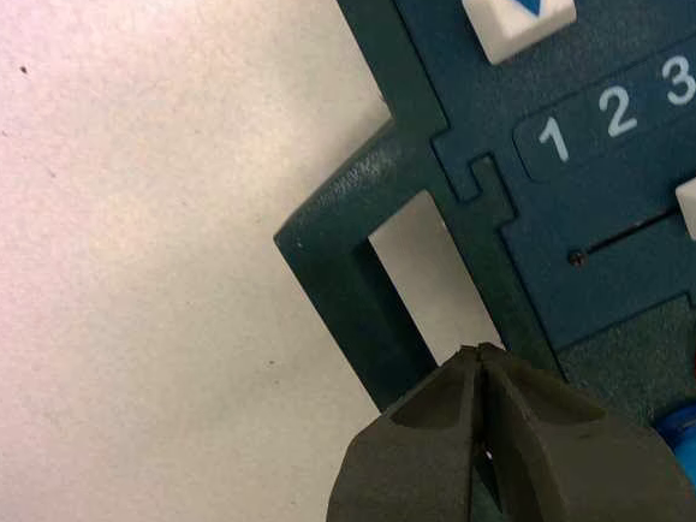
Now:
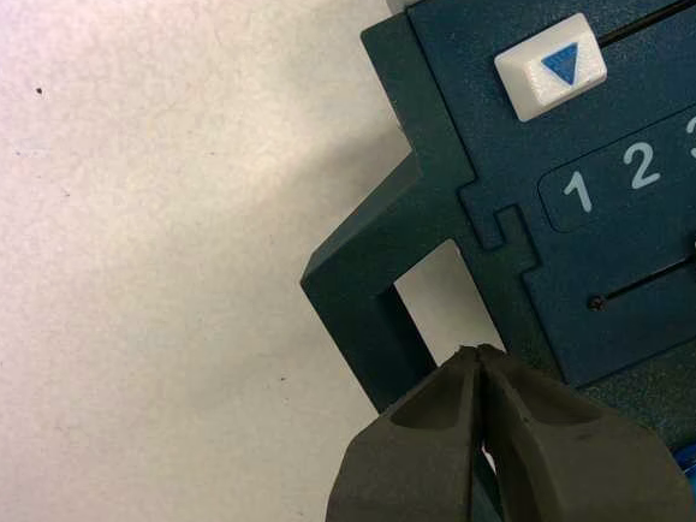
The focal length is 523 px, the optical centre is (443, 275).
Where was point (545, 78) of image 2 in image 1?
[510, 10]
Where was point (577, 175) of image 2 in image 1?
[552, 121]
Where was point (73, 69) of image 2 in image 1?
[57, 47]
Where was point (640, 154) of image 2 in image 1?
[615, 99]
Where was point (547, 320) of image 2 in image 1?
[527, 275]
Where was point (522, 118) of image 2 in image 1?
[492, 61]
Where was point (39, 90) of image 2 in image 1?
[23, 69]
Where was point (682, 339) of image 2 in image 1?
[667, 295]
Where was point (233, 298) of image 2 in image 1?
[221, 280]
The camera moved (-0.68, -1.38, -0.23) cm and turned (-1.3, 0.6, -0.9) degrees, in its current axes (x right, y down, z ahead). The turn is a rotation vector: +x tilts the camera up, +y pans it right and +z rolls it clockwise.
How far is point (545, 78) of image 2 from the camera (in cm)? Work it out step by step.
Match in image 1: (510, 10)
Lens distortion: small
With the camera's turn undone = (510, 10) rotated by (1.3, -0.6, 0.9) degrees = (509, -4)
Shift in y = -4 − 78 = -82 px
Pixels from centre = -4 − 275 = -279 px
Depth = (focal length × move down − pixels from centre × move ahead) / shift = (523 × (-1.38) − (-279) × (-0.23)) / (-82) = (-721.74 − 64.17) / (-82) = -785.91 / (-82) = 9.6 cm
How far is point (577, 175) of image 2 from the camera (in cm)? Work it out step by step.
Match in image 1: (552, 121)
Lens distortion: small
With the camera's turn undone = (552, 121) rotated by (1.3, -0.6, 0.9) degrees = (550, 110)
Shift in y = 110 − 175 = -65 px
Pixels from centre = 110 − 275 = -165 px
Depth = (focal length × move down − pixels from centre × move ahead) / shift = (523 × (-1.38) − (-165) × (-0.23)) / (-65) = (-721.74 − 37.95) / (-65) = -759.69 / (-65) = 11.7 cm
